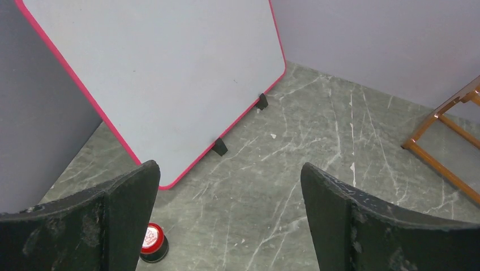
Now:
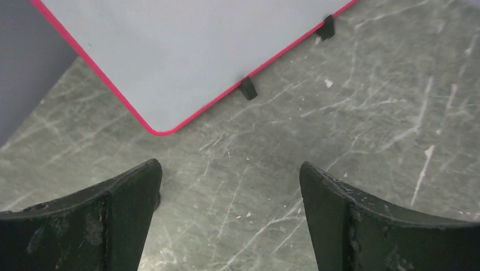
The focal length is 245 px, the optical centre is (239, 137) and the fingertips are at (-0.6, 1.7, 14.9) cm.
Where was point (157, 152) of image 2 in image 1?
[159, 208]
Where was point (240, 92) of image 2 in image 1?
[214, 152]
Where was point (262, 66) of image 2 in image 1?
[227, 131]
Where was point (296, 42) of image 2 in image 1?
[244, 112]
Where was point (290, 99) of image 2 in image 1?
[250, 150]
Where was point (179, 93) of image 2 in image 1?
[174, 155]
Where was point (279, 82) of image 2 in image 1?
[240, 141]
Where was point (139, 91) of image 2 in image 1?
[148, 155]
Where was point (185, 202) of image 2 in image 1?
[190, 243]
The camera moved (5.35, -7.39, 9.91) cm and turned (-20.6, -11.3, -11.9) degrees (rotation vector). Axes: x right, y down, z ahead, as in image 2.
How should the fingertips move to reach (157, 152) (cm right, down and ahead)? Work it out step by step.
Match in image 1: (159, 208)
Lens distortion: small
Corrected for the turn = (159, 208) rotated by (20.6, 11.3, 11.9) degrees = (208, 105)
Shift in x = 208 - 157 = 51 px
Pixels from centre = 208 - 239 = -31 px
Depth = (focal length · move right - pixels from centre · move ahead) / shift = (245 · 5.35 - (-31) · 9.91) / 51 = (1310.75 - (-307.21)) / 51 = 1617.96 / 51 = 31.7 cm
Right of the camera = (x - centre x) · depth / focal length = (157 - 239) · 31.7 / 245 = -10.6 cm
Down from the camera = (y - centre y) · depth / focal length = (152 - 137) · 31.7 / 245 = 1.9 cm
Offset = (right, down, depth) - fingertips = (-10.6, 1.9, 31.7) - (-0.6, 1.7, 14.9) = (-10.0, 0.2, 16.8) cm
Between the fingers? no
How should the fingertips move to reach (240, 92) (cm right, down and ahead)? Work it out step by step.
Match in image 1: (214, 152)
Lens distortion: small
Corrected for the turn = (214, 152) rotated by (20.6, 11.3, 11.9) degrees = (270, 61)
Shift in y = 61 - 92 = -31 px
Pixels from centre = 61 - 137 = -76 px
Depth = (focal length · move down - pixels from centre · move ahead) / shift = (245 · (-7.39) - (-76) · 9.91) / (-31) = (-1810.55 - (-753.16)) / (-31) = -1057.39 / (-31) = 34.1 cm
Right of the camera = (x - centre x) · depth / focal length = (240 - 239) · 34.1 / 245 = 0.1 cm
Down from the camera = (y - centre y) · depth / focal length = (92 - 137) · 34.1 / 245 = -6.3 cm
Offset = (right, down, depth) - fingertips = (0.1, -6.3, 34.1) - (-0.6, 1.7, 14.9) = (0.7, -8.0, 19.2) cm
Between the fingers? no
